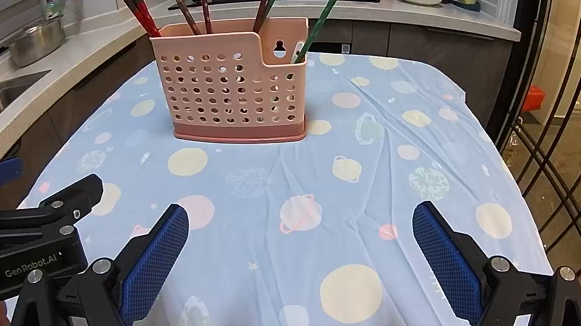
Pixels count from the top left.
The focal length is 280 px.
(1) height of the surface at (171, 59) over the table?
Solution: Measured up from the table, the surface at (171, 59) is at 11.5 centimeters.
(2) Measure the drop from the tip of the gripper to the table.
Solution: The fingertips are 12.1 centimeters off the table.
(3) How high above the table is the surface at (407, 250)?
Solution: The surface at (407, 250) is 0.0 centimeters above the table.
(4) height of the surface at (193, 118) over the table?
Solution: Measured up from the table, the surface at (193, 118) is at 3.2 centimeters.
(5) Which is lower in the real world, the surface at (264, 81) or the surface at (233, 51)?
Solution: The one that's lower is the surface at (264, 81).
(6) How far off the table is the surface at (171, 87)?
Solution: Measured up from the table, the surface at (171, 87) is at 7.7 centimeters.
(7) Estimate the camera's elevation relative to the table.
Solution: The camera is 22.8 centimeters above the table.
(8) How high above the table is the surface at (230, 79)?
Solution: Measured up from the table, the surface at (230, 79) is at 8.9 centimeters.
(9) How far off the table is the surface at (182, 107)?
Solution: Measured up from the table, the surface at (182, 107) is at 4.8 centimeters.
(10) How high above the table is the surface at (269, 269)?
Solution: The surface at (269, 269) is 0.0 centimeters above the table.
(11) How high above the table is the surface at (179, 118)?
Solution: Measured up from the table, the surface at (179, 118) is at 2.8 centimeters.
